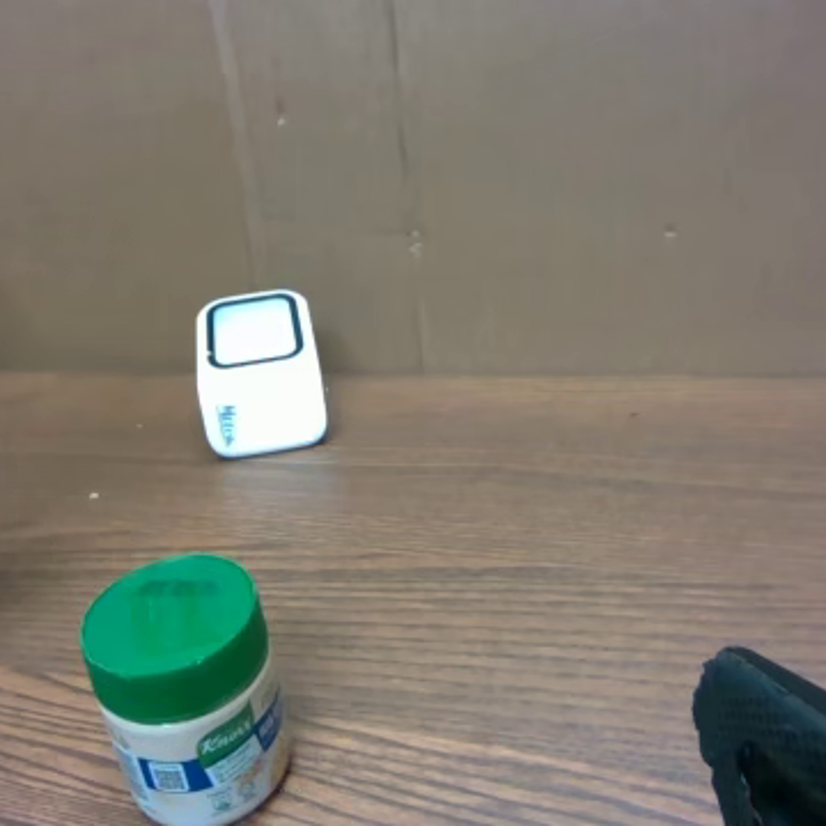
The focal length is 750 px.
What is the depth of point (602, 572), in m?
0.387
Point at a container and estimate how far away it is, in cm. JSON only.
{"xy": [175, 632], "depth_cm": 26.2}
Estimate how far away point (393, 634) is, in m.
0.366
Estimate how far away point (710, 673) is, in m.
0.093
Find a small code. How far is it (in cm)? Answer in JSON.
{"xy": [170, 781], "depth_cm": 25.9}
